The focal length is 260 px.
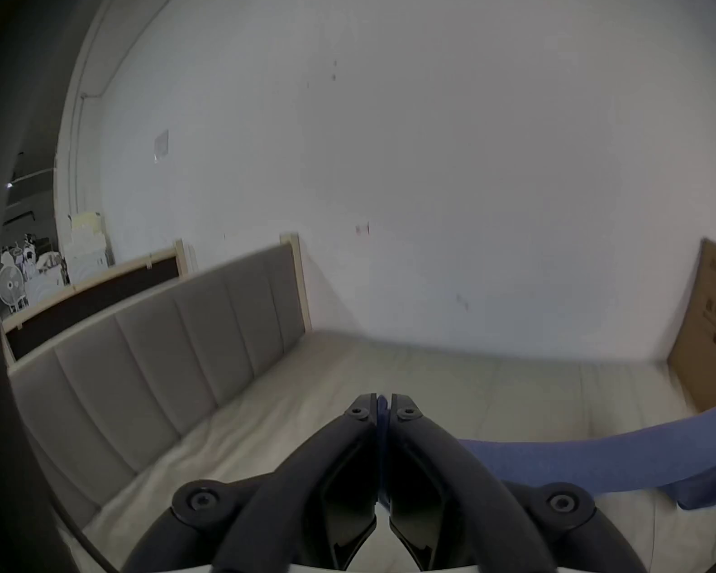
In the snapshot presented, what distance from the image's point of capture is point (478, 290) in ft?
2.392

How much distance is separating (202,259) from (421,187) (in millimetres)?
1222

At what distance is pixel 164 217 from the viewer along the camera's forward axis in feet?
4.480

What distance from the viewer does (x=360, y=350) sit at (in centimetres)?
83.8

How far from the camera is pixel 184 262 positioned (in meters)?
1.287

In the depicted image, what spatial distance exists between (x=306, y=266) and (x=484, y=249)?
0.642 meters

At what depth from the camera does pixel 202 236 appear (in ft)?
4.009

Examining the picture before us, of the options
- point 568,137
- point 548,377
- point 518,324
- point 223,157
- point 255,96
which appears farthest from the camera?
point 223,157

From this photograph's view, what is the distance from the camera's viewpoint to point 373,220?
804mm

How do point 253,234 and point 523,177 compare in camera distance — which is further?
point 253,234

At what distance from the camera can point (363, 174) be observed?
76.2 centimetres

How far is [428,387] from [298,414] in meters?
0.345

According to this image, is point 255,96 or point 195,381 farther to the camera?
point 255,96

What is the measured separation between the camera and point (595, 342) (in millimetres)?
588

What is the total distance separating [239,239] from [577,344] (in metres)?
1.415

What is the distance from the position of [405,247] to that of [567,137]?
0.600 meters

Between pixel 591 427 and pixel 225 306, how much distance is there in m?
0.979

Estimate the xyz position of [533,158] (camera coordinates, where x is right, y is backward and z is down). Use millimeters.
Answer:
(467, -526, -350)

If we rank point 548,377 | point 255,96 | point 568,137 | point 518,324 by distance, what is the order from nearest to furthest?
1. point 568,137
2. point 548,377
3. point 518,324
4. point 255,96

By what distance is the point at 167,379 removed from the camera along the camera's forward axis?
1.549 feet

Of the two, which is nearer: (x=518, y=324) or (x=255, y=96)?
(x=518, y=324)

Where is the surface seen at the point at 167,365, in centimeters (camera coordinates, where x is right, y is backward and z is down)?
(-44.5, -47.6, 18.1)

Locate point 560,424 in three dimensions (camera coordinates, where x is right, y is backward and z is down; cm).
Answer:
(46.3, -41.5, 32.9)
